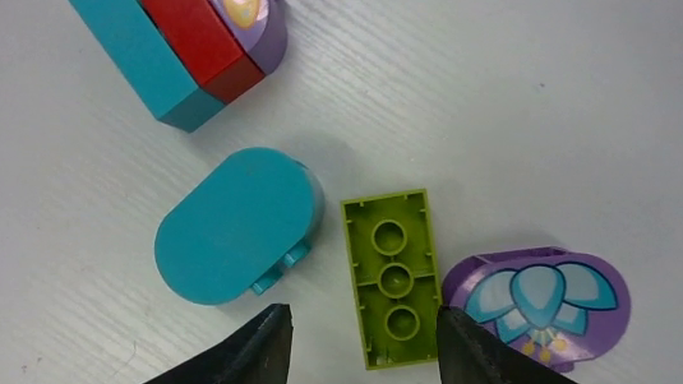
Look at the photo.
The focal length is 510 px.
How wide is the lime green brick at (390,240), for grasping purposes? -> 3.1 cm
Estimate the real-world distance between the small red plastic lego brick at (183,14) and the purple lego at (554,301). -> 16.1 cm
Can you tell how far the purple lego at (554,301) is from the camera? -> 17.2 cm
Can you tell how far the lime green brick at (390,240) is from the camera? -> 18.6 cm
Quick question, how long is the lime green brick at (390,240)? -> 6.4 cm
